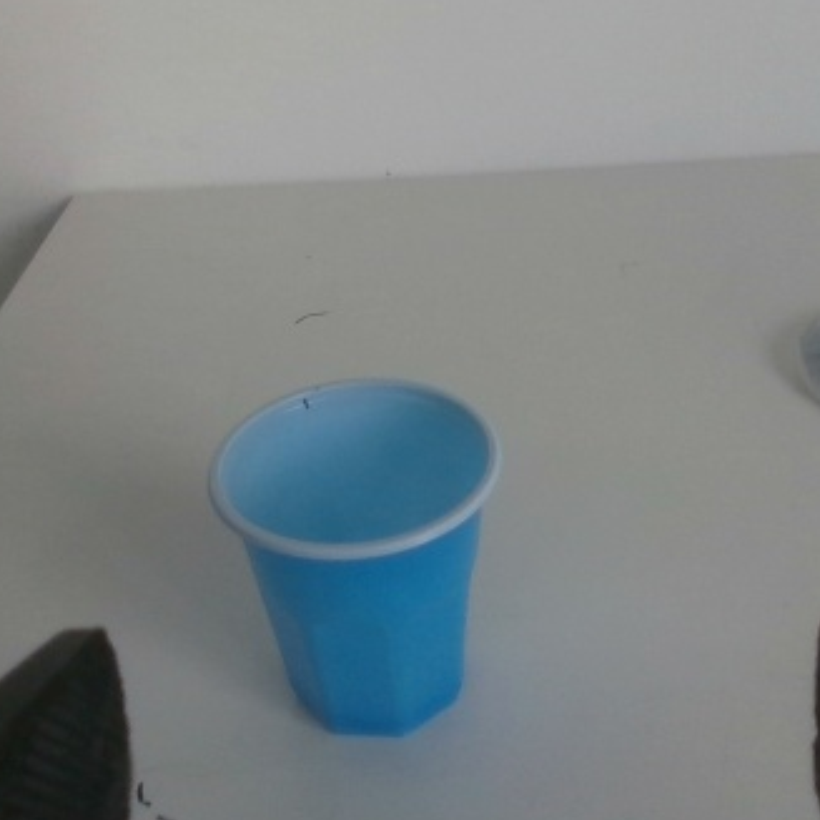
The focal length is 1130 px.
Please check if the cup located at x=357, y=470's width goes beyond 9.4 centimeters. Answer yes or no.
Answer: No.
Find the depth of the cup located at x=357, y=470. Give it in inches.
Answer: 13.1 inches.
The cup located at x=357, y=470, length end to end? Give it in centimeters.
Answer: 9.3 centimeters.
